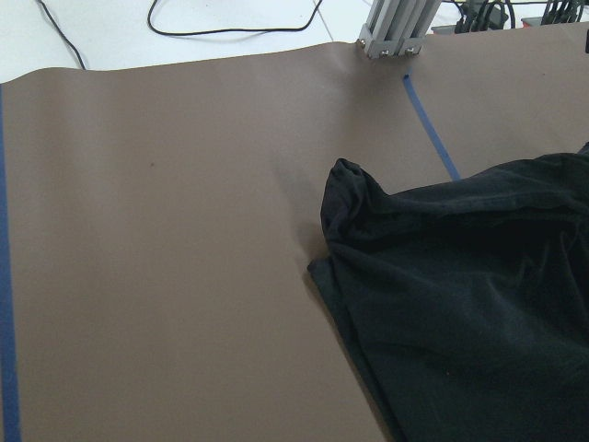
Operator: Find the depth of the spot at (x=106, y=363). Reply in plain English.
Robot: As far as I can tell, the spot at (x=106, y=363) is 29.9 centimeters from the camera.
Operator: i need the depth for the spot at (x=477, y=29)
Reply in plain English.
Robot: Looking through the camera, the spot at (x=477, y=29) is about 63.0 centimeters away.
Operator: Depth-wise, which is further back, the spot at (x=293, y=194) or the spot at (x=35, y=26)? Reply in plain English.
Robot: Given the spot at (x=293, y=194) and the spot at (x=35, y=26), the farther one from the lens is the spot at (x=35, y=26).
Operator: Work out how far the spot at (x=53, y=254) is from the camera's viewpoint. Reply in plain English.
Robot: Seen from the camera, the spot at (x=53, y=254) lies at a depth of 32.8 centimeters.
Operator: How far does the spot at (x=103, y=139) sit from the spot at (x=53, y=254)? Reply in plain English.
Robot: The straight-line distance between the spot at (x=53, y=254) and the spot at (x=103, y=139) is 11.2 centimeters.
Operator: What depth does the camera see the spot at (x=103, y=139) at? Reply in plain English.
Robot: The camera sees the spot at (x=103, y=139) at a depth of 38.0 centimeters.
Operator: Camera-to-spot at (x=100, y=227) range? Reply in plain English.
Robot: In camera coordinates, the spot at (x=100, y=227) has a depth of 34.3 centimeters.
